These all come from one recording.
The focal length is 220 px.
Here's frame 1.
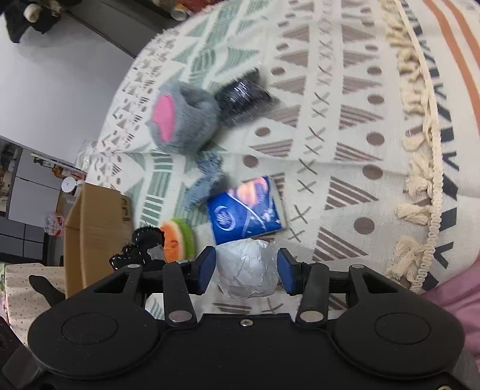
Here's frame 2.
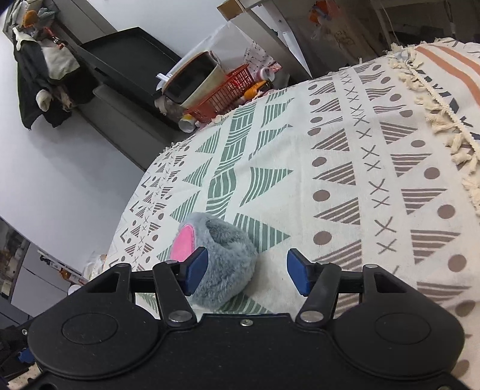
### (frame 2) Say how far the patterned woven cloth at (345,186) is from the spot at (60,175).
Approximately 1535mm

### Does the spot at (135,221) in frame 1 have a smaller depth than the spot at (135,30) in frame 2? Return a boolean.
True

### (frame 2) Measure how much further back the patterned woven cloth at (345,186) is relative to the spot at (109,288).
Approximately 139mm

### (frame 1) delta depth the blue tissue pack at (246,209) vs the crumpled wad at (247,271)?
Approximately 78mm

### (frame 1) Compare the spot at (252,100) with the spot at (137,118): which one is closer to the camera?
The spot at (252,100)

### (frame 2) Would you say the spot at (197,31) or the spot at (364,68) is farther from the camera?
The spot at (197,31)

